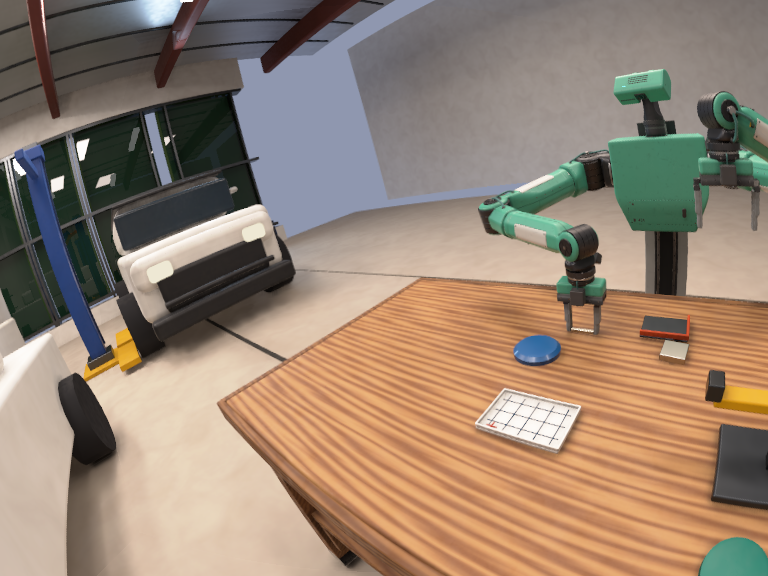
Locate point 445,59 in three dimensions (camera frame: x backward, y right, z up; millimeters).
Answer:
(-9354, 1865, 6930)

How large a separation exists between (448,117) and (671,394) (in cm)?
1131.9

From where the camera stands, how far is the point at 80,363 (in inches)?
176.23

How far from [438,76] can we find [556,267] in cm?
906.8

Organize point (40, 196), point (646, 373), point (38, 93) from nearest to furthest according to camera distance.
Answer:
point (646, 373) < point (40, 196) < point (38, 93)

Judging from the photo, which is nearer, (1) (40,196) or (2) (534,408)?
(2) (534,408)

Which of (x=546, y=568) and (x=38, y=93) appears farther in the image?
(x=38, y=93)

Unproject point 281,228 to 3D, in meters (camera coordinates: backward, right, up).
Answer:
(-10.444, -3.072, 1.783)

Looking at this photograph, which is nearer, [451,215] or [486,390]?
[486,390]

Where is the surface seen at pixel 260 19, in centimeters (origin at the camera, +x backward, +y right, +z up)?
(-682.3, -303.9, 660.8)

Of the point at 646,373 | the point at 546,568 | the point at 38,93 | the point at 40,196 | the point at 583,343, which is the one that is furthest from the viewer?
the point at 38,93

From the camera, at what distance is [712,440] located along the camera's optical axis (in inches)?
14.26

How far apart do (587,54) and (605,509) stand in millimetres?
9882

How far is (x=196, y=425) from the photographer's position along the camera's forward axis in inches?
90.12

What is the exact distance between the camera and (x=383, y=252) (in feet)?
18.700

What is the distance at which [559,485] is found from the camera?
16.84 inches

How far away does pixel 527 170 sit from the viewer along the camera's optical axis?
9.287m

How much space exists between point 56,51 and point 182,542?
8.381 meters

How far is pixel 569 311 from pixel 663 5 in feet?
31.482

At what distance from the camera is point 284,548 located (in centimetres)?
123.5

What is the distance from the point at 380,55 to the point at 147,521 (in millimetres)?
13354

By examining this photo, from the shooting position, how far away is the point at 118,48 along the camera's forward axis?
5.194m

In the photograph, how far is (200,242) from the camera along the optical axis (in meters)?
3.724
